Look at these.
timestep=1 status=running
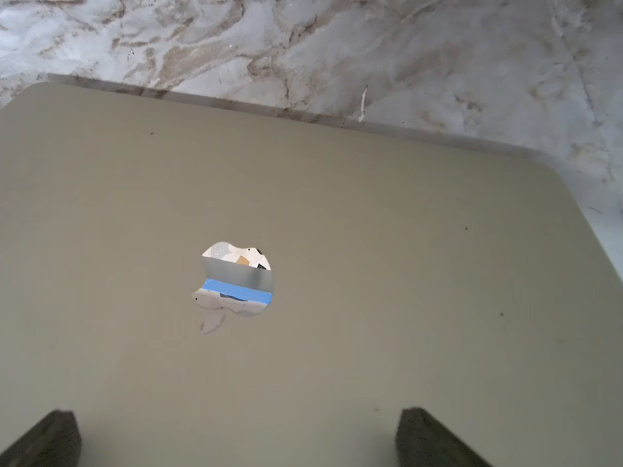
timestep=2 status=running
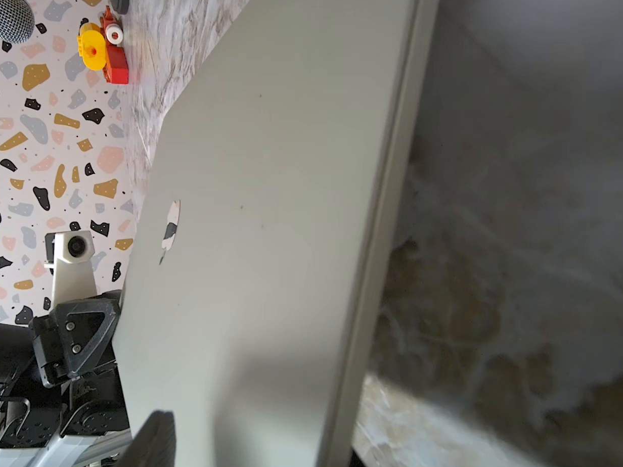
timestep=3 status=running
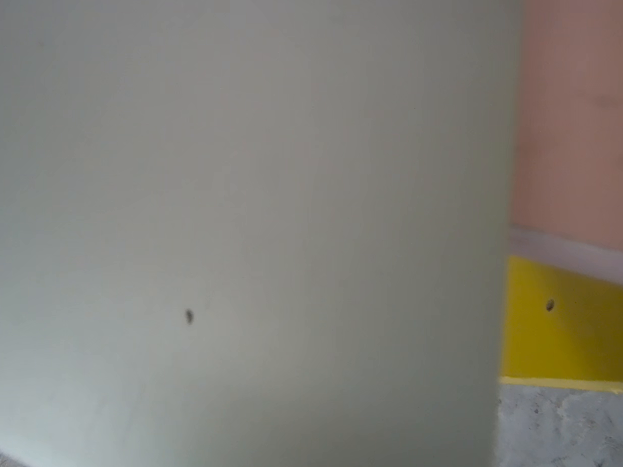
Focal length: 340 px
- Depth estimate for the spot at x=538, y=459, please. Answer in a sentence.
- The depth is 43.5 cm.
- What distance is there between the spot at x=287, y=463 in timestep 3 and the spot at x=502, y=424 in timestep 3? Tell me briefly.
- Roughly 47.2 cm in a straight line.
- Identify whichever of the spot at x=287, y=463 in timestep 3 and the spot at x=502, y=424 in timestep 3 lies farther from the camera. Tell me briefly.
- The spot at x=502, y=424 in timestep 3.
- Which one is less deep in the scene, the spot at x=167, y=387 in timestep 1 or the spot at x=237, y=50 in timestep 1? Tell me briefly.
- Looks like the spot at x=167, y=387 in timestep 1.
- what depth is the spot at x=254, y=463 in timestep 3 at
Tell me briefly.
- About 5.9 cm from the camera.
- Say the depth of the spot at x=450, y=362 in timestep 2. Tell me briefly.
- Somewhere near 11.7 cm.
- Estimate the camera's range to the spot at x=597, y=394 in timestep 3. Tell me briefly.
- 46.1 cm, roughly.
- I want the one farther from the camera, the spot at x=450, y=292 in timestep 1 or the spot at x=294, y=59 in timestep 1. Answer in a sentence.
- The spot at x=294, y=59 in timestep 1 lies farther out.
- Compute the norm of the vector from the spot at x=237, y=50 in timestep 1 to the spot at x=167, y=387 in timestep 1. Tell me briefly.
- Roughly 18.0 cm.
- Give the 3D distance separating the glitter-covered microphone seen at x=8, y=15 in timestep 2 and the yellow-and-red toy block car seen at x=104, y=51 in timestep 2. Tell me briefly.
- Approximately 23.3 cm.
